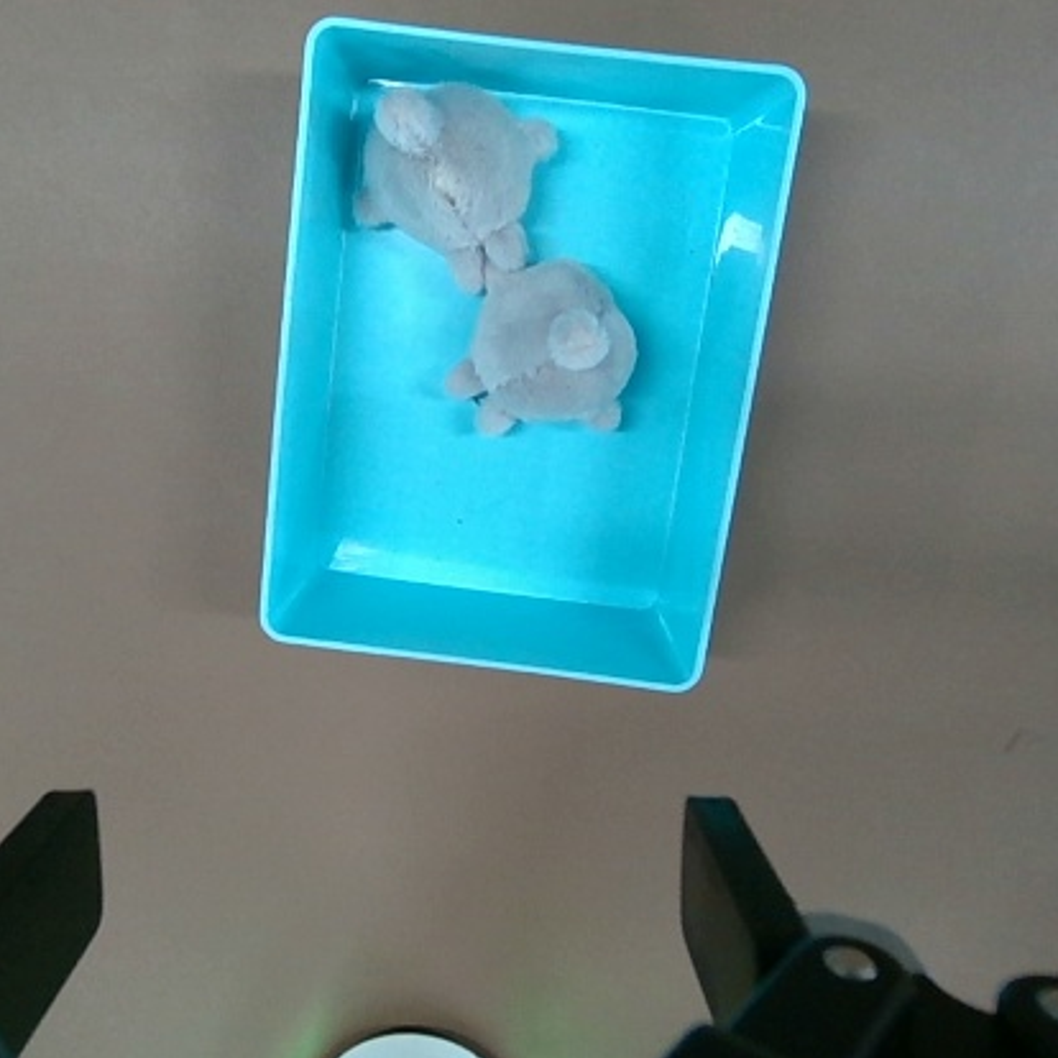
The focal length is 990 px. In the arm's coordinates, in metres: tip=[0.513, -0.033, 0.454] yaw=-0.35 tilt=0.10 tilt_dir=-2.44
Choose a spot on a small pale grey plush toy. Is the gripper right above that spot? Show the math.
Small pale grey plush toy: pixel (453, 159)
Spot straight below the gripper: (473, 449)
Error right in the image ≈ -0.006 m
Error up in the image ≈ 0.162 m
Image right, in the arm's axes = (cos(yaw), sin(yaw)) = (cos(-0.35), sin(-0.35)) = (0.939, -0.343)
Image up, in the arm's axes = (-sin(yaw), cos(yaw)) = (0.343, 0.939)
Move = error right × image right + error up × image up = -0.006 × (0.939, -0.343) + 0.162 × (0.343, 0.939) = (0.050, 0.154) m
Goal = tip + move = (0.513, -0.033) + (0.050, 0.154) = (0.563, 0.121) m
Length of the move = √(0.050² + 0.154²) = 0.162 m
Lined up (within 0.02 m)? 0.162 ≥ 0.02, so no
